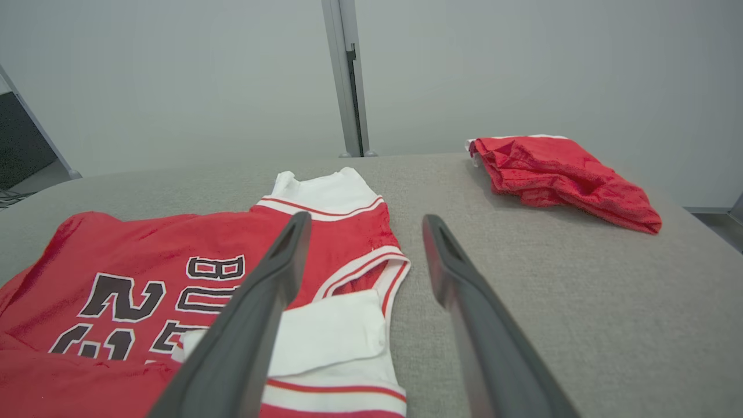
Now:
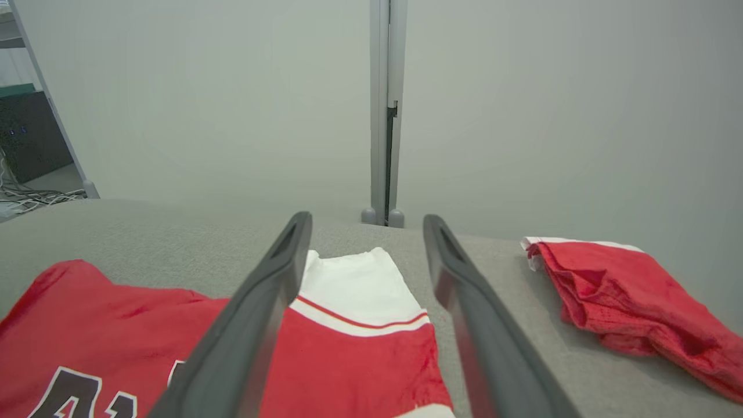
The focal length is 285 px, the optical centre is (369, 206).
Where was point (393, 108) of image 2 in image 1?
[352, 51]
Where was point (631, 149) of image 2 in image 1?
[573, 60]
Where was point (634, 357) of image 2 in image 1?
[547, 208]
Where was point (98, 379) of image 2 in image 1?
[131, 279]
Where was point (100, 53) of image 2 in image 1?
[58, 40]
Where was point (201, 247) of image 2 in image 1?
[194, 190]
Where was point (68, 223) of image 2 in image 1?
[69, 194]
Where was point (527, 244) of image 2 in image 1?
[468, 145]
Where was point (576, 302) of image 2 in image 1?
[497, 172]
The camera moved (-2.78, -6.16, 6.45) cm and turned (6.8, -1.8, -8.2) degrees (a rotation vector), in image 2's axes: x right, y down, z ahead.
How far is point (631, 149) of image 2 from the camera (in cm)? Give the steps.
In image 1: (573, 60)
Lens distortion: too large to triangulate
Depth ≈ 54.7 cm
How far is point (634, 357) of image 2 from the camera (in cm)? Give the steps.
In image 1: (547, 208)
Lens distortion: too large to triangulate
Depth ≈ 22.7 cm
